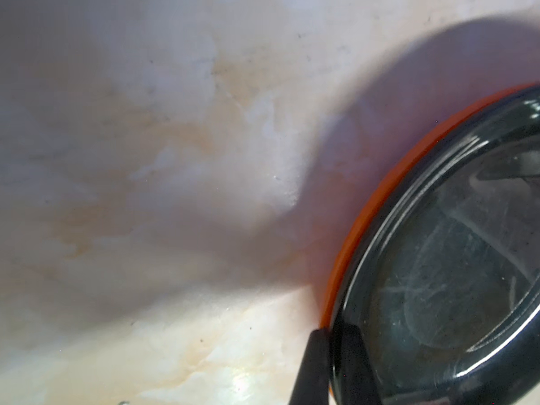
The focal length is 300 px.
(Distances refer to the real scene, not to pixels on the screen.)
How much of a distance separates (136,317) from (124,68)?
0.225ft

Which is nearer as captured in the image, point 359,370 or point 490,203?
point 359,370

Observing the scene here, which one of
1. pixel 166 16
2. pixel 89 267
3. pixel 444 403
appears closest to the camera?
pixel 166 16

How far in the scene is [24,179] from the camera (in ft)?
0.273

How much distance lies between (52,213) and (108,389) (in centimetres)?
5.9

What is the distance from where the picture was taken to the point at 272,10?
0.244 ft

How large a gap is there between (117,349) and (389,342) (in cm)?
9.6

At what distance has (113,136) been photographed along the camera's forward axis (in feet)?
0.269

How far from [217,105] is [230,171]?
0.058 ft

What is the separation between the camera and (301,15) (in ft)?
0.248

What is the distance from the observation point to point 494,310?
0.413 ft

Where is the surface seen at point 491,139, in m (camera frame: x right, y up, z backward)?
(0.071, 0.019, -0.083)

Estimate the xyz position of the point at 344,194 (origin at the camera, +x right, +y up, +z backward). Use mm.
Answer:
(26, 3, -100)

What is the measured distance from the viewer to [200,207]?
0.094 m

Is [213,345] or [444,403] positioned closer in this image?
[213,345]

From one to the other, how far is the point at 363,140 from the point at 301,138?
0.069ft

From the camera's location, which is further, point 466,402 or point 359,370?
point 466,402

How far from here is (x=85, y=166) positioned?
0.276ft

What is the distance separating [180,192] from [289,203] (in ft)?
0.104

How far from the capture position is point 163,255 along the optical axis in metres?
0.098

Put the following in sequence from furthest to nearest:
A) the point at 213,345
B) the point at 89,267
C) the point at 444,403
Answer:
the point at 444,403 → the point at 213,345 → the point at 89,267

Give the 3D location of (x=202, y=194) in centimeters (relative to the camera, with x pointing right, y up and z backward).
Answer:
(-1.8, 0.3, -9.2)

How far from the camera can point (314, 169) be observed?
94mm
